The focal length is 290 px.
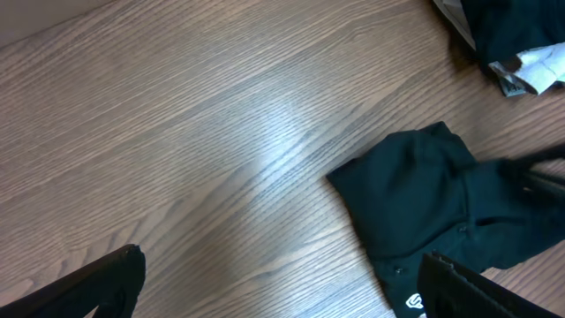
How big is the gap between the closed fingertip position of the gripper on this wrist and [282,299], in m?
0.286

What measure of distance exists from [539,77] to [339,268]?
34.4cm

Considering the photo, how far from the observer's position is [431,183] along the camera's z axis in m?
0.324

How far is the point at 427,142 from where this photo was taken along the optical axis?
1.114 feet

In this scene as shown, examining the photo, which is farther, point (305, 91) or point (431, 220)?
point (305, 91)

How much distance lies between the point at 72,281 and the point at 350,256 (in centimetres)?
33.5

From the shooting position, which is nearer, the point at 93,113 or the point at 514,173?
the point at 514,173

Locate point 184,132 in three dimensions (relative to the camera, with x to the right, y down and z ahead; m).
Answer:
(-0.121, -0.033, 0.348)

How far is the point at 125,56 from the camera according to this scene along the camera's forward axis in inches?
13.68

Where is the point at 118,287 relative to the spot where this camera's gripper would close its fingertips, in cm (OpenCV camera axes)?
(-4.7, 0.3, -1.4)

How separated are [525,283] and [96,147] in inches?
22.73

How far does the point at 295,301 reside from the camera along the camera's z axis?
34.8 centimetres

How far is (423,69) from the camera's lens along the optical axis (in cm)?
38.7

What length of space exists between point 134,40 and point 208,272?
0.973ft

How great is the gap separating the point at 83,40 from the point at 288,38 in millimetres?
250

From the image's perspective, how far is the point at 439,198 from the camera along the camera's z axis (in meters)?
0.323

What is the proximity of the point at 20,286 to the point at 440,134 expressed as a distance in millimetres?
527

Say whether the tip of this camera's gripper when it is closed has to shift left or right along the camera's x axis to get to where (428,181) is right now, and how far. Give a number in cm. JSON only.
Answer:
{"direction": "right", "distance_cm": 16.5}

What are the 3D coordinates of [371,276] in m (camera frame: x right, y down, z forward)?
(0.110, 0.148, 0.360)

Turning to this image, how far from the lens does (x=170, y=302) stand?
13.12 inches

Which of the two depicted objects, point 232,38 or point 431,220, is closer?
point 431,220

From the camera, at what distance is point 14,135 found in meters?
0.328

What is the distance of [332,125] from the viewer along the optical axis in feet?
1.208

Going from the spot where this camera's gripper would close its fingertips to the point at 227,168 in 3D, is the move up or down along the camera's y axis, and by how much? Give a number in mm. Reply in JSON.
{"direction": "up", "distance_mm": 23}

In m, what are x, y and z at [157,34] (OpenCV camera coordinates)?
(-0.157, -0.156, 0.353)
